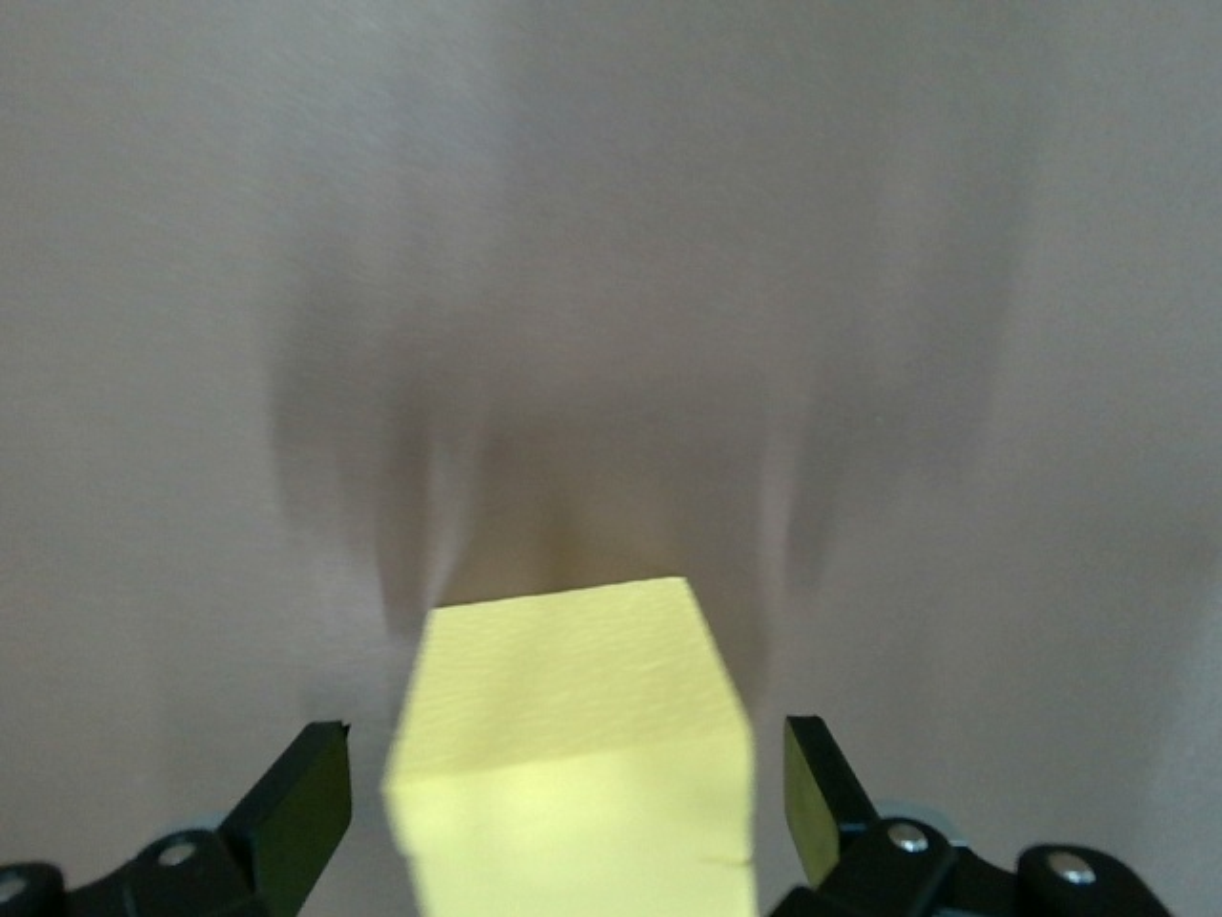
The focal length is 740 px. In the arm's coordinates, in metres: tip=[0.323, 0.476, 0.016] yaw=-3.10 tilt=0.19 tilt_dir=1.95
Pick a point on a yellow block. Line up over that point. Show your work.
Yellow block: pixel (569, 768)
Where the gripper would land: (566, 730)
Gap right in the picture ≈ 0.001 m
Gap up in the picture ≈ 0.026 m, after correcting for the viewing angle (in raw pixels, the point is below the landing spot)
Picture right, in the arm's axes = (cos(yaw), sin(yaw)) = (cos(-3.10), sin(-3.10)) = (-0.999, -0.042)
Picture up, in the arm's axes = (-sin(yaw), cos(yaw)) = (0.042, -0.999)
Move = gap right × picture right + gap up × picture up = 0.001 × (-0.999, -0.042) + 0.026 × (0.042, -0.999) = (0.000, -0.026) m
Target = tip + move = (0.323, 0.476) + (0.000, -0.026) = (0.323, 0.450) m
Distance to move = √(0.000² + (-0.026)²) = 0.026 m
Lined up before moving (within 0.02 m)? 0.026 ≥ 0.02, so no
